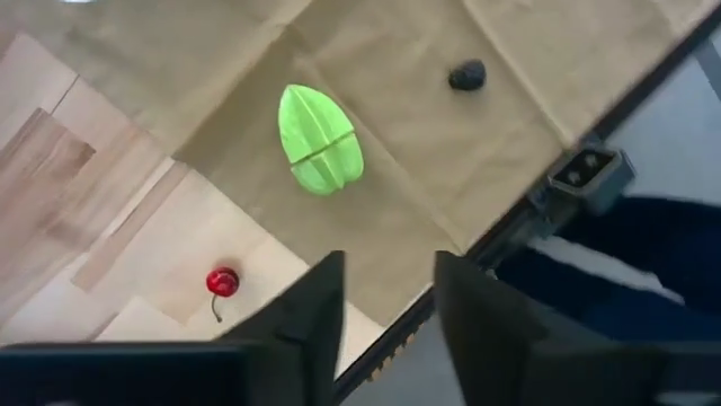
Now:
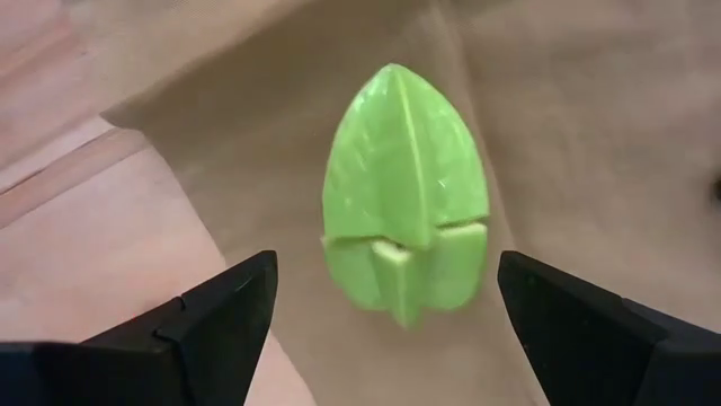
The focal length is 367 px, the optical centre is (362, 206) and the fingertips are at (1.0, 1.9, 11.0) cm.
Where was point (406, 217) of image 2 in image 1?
[319, 140]
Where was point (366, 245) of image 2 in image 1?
[308, 160]
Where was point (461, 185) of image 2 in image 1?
[337, 120]
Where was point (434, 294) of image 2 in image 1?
[347, 173]
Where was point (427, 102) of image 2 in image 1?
[309, 94]
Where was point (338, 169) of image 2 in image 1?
[284, 133]
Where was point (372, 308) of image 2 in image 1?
[324, 192]
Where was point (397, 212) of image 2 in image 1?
[314, 138]
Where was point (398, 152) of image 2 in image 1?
[305, 116]
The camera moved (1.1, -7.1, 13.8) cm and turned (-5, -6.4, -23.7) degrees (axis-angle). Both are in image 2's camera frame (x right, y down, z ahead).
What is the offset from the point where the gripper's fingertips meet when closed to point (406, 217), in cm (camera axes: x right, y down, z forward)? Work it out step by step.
Same point in image 1: (319, 140)
Lens distortion: small
Corrected for the turn = (319, 140) rotated by (5, 6.4, 23.7) degrees = (396, 104)
Shift in y = 104 − 217 = -113 px
Pixels from centre = 104 − 206 = -102 px
Depth = (focal length × move down − pixels from centre × move ahead) / shift = (367 × (-7.1) − (-102) × 13.8) / (-113) = (-2605.7 − (-1407.6)) / (-113) = -1198.1 / (-113) = 10.6 cm
Right of the camera = (x − centre x) × depth / focal length = (406 − 362) × 10.6 / 367 = 1.3 cm
Down from the camera = (y − centre y) × depth / focal length = (217 − 206) × 10.6 / 367 = 0.3 cm
Offset = (right, down, depth) − fingertips = (1.3, 0.3, 10.6) − (1.0, 1.9, 11.0) = (0.3, -1.6, -0.4) cm
Would closing now pinch that exact spot? maybe
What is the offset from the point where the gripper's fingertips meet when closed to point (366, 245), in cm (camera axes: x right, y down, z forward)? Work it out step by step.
Same point in image 1: (308, 160)
Lens distortion: small
Corrected for the turn = (308, 160) rotated by (5, 6.4, 23.7) degrees = (377, 119)
Shift in y = 119 − 245 = -126 px
Pixels from centre = 119 − 206 = -87 px
Depth = (focal length × move down − pixels from centre × move ahead) / shift = (367 × (-7.1) − (-87) × 13.8) / (-126) = (-2605.7 − (-1200.6)) / (-126) = -1405.1 / (-126) = 11.2 cm
Right of the camera = (x − centre x) × depth / focal length = (366 − 362) × 11.2 / 367 = 0.1 cm
Down from the camera = (y − centre y) × depth / focal length = (245 − 206) × 11.2 / 367 = 1.2 cm
Offset = (right, down, depth) − fingertips = (0.1, 1.2, 11.2) − (1.0, 1.9, 11.0) = (-0.9, -0.7, 0.2) cm
Would closing now pinch that exact spot? yes
